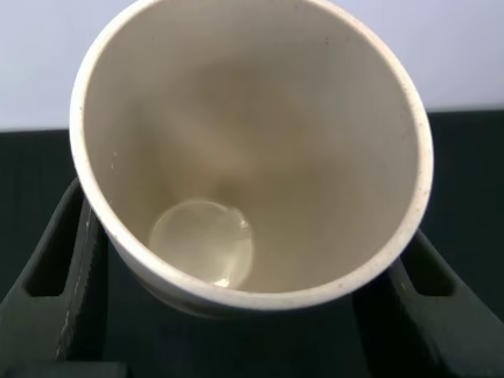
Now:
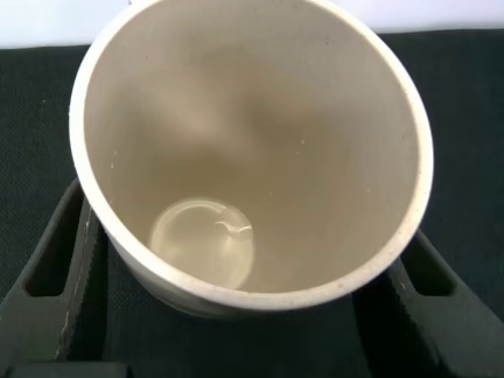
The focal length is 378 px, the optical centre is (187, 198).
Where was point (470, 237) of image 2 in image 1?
hidden
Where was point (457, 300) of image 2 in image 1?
on the gripper
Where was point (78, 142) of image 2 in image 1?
on the gripper
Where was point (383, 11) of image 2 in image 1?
hidden
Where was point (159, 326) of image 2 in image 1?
[164, 321]
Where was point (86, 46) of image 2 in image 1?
hidden
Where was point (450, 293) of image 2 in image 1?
on the gripper
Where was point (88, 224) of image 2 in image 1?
on the gripper
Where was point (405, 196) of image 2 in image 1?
on the gripper
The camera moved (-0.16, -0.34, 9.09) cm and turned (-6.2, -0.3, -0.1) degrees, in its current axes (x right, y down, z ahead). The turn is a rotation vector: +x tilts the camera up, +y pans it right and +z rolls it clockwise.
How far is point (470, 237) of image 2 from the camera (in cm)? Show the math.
Match in image 1: hidden, so can't triangulate
Depth by eye ≈ 19.1 cm
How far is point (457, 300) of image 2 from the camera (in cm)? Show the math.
Match in image 1: it moves with the camera, so can't triangulate
Depth by eye ≈ 7.7 cm
